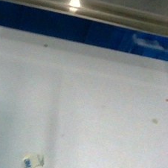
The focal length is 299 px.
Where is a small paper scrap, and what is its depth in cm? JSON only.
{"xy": [33, 162], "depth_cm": 36.6}
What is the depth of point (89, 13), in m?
0.48
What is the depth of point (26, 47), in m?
0.53
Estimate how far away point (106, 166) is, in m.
0.38
